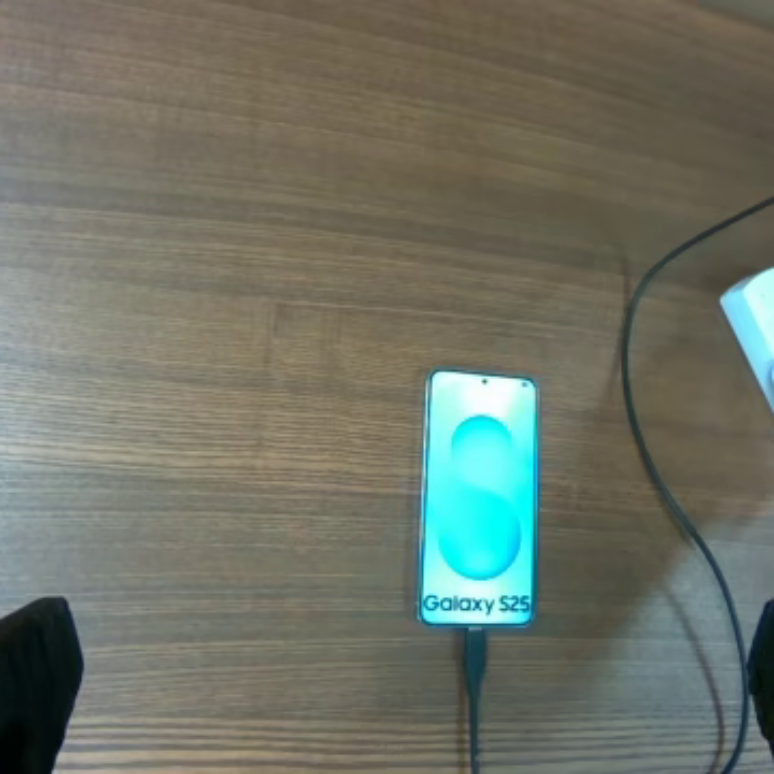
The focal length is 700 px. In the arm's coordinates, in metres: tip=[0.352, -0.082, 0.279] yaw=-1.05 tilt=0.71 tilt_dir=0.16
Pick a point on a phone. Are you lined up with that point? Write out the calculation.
Phone: at (480, 459)
Where the gripper would land if it went straight down: (260, 555)
Error right in the picture ≈ 0.124 m
Error up in the picture ≈ 0.055 m
Picture right, in the arm's axes = (cos(yaw), sin(yaw)) = (cos(-1.05), sin(-1.05)) = (0.498, -0.867)
Picture up, in the arm's axes = (-sin(yaw), cos(yaw)) = (0.867, 0.498)
Move = error right · picture right + error up · picture up = 0.124 · (0.498, -0.867) + 0.055 · (0.867, 0.498) = (0.109, -0.080) m
Target = tip + move = (0.352, -0.082) + (0.109, -0.080) = (0.461, -0.162) m
Distance to move = √(0.109² + (-0.080)²) = 0.135 m
Lined up (within 0.02 m)? 0.135 ≥ 0.02, so no
